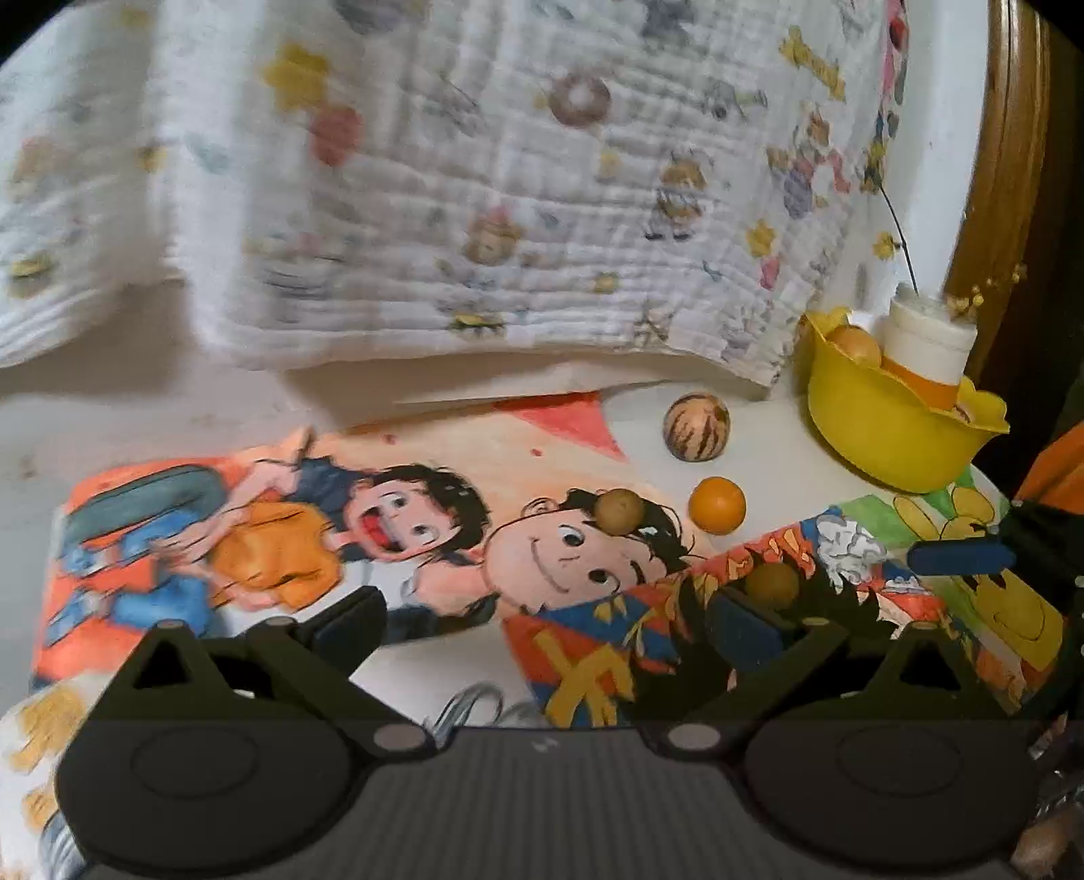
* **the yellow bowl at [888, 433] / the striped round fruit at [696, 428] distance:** 16 centimetres
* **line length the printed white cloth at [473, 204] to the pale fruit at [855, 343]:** 32 centimetres
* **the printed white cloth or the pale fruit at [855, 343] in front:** the printed white cloth
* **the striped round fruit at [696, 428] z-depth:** 33 centimetres
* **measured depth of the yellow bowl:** 32 centimetres
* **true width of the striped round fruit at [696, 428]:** 5 centimetres
